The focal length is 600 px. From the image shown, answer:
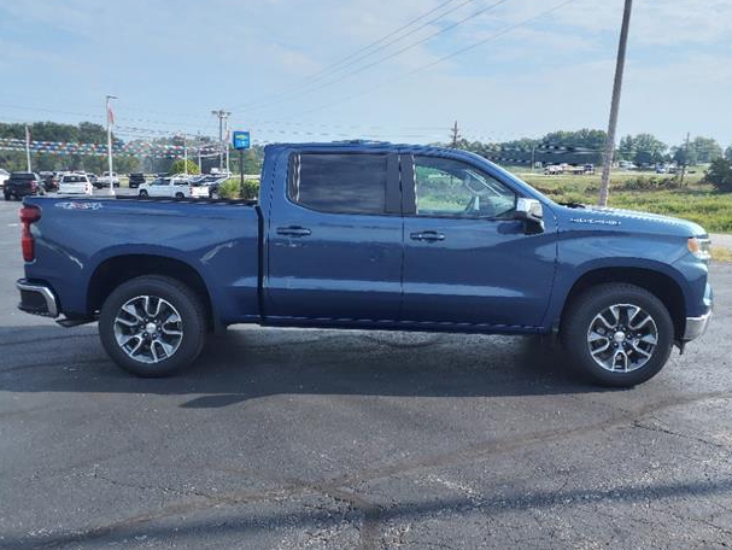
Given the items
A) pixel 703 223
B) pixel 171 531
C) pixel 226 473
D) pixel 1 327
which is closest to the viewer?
pixel 171 531

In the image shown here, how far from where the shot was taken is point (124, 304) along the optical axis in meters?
4.84

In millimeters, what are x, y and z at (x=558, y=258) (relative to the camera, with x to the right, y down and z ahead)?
(1492, -126, 4620)

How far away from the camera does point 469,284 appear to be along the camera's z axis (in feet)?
15.3

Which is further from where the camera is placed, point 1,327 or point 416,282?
point 1,327

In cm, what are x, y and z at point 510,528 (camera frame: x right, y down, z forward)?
(68, 119, 280)

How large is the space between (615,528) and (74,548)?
8.22ft

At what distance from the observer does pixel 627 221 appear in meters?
4.63

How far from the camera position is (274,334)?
6361mm

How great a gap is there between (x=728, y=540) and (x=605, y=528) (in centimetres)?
53

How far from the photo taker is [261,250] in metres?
4.72

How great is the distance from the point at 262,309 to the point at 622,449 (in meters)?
2.83

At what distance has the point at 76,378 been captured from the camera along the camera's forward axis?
194 inches

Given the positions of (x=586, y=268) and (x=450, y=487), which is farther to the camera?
(x=586, y=268)

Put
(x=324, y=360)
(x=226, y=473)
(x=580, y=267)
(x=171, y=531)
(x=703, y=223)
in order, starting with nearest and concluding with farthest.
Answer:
(x=171, y=531)
(x=226, y=473)
(x=580, y=267)
(x=324, y=360)
(x=703, y=223)

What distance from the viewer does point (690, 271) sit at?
461 centimetres

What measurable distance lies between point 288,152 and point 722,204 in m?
28.9

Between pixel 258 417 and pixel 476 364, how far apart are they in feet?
7.04

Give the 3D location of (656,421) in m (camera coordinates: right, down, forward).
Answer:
(2.00, 1.01, 4.12)

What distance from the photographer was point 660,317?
4653mm

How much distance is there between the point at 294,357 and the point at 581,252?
2676 mm

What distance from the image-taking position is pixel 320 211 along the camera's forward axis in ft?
15.5

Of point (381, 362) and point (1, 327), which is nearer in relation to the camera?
point (381, 362)
